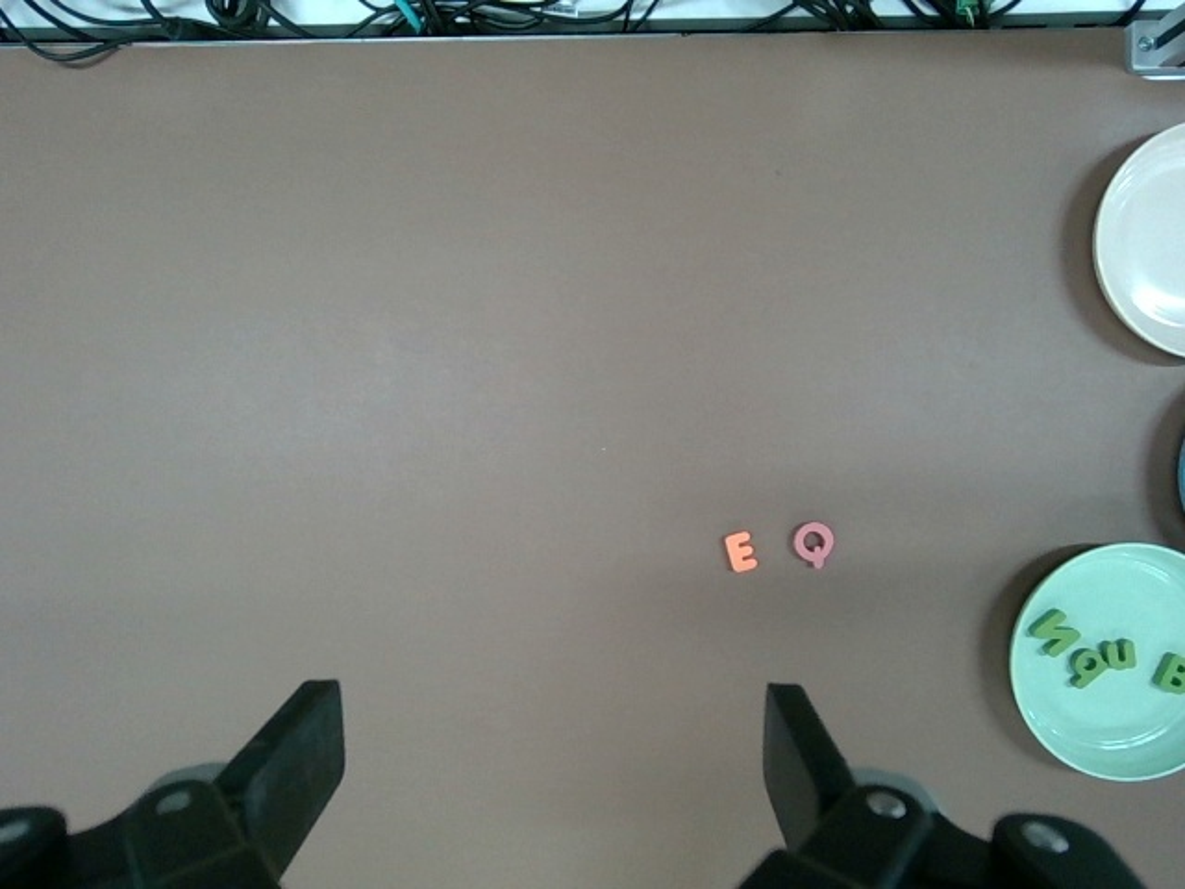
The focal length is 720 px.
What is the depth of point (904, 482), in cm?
61.4
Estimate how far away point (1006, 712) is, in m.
0.62
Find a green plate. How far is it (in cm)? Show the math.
Position in the image: (1117, 730)
Edges: (1097, 549), (1097, 775)
Size in pixels = 775 - 549 = 226 px
Real size ~ 19.1 cm
Distance = focal length * real size / size in pixels = 720 * 19.1 / 226 = 60.8 cm
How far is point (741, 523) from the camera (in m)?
0.61
